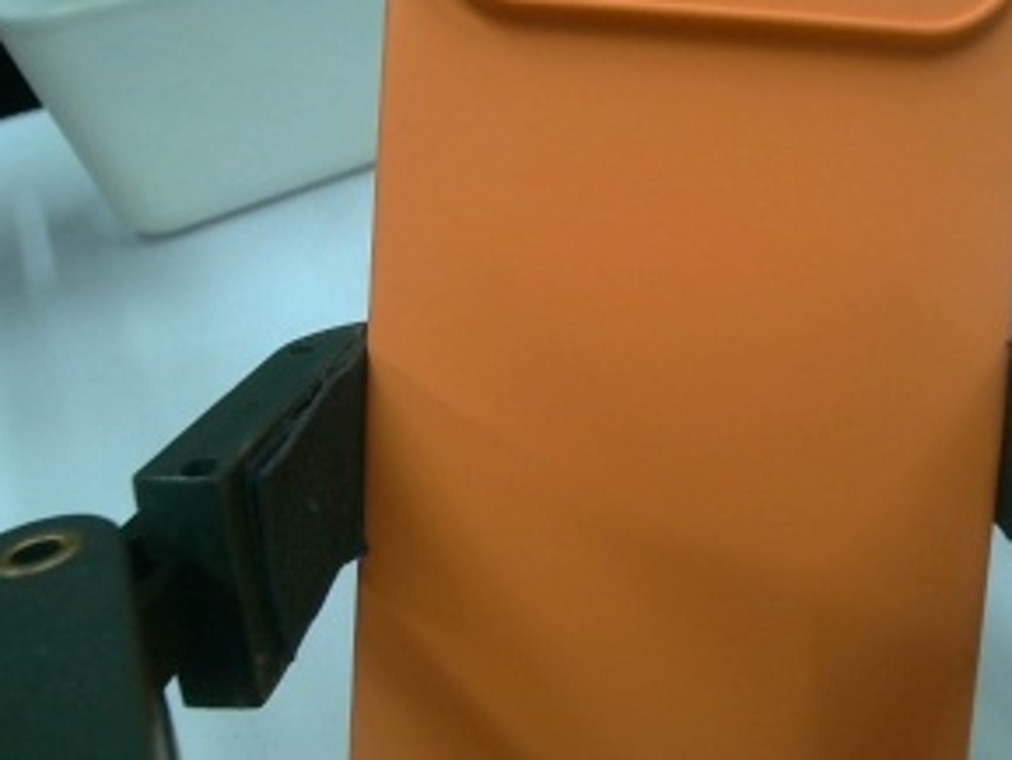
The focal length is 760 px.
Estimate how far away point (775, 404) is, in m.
0.08
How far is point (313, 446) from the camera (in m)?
0.07
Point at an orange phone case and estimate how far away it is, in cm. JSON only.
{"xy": [705, 124], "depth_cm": 7.6}
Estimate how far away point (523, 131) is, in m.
0.08
